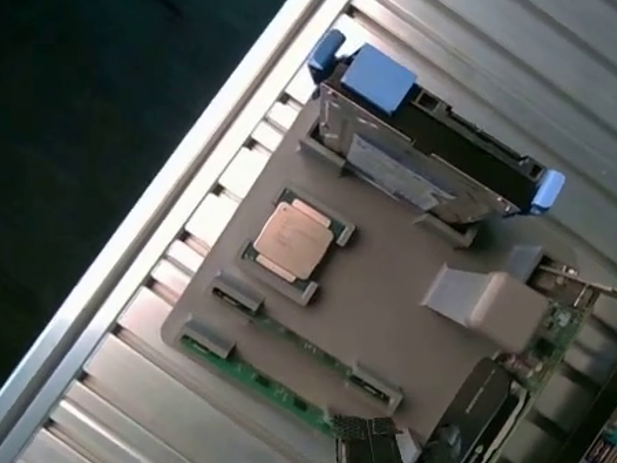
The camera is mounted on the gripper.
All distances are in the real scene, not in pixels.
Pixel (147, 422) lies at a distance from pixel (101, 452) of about 3.8 centimeters.
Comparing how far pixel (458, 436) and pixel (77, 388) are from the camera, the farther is pixel (77, 388).
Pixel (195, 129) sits 38.6 centimeters from the camera.
